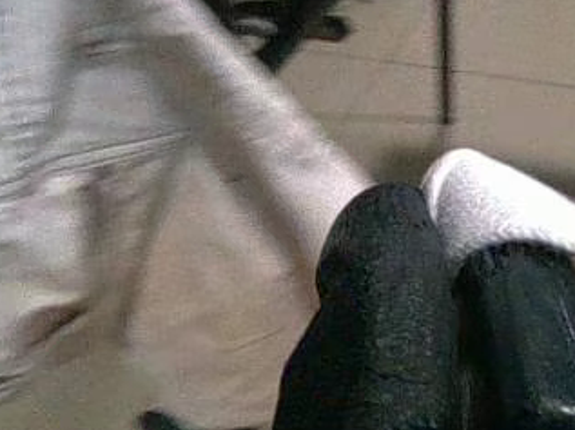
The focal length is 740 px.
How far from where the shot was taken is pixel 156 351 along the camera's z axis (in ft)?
1.517

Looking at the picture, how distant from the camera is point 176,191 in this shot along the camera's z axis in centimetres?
38.3

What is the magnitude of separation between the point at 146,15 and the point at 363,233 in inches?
9.90

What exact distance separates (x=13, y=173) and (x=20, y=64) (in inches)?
1.89

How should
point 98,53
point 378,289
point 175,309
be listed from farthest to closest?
point 175,309, point 98,53, point 378,289

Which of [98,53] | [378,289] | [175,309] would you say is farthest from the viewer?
[175,309]

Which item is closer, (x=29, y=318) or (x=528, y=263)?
(x=528, y=263)

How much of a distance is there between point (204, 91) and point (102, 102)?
0.144 ft

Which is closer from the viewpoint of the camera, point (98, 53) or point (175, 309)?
point (98, 53)

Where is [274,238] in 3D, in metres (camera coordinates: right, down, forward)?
(-0.006, 0.013, 0.395)

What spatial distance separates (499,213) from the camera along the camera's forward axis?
0.077m

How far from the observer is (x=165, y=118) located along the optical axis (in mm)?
351

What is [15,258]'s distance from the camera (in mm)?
350

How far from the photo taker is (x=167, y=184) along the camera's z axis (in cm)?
37.9

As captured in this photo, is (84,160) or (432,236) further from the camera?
(84,160)

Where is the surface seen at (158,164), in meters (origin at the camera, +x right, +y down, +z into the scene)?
(-0.062, -0.024, 0.368)

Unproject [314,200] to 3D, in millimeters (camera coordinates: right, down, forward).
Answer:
(14, -7, 368)

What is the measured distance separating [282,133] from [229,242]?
0.081 meters

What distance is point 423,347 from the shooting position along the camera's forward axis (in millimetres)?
62

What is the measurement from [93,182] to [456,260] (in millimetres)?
302

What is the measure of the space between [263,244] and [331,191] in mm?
54

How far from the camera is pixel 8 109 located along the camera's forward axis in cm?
31.1

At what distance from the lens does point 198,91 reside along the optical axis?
1.097 ft
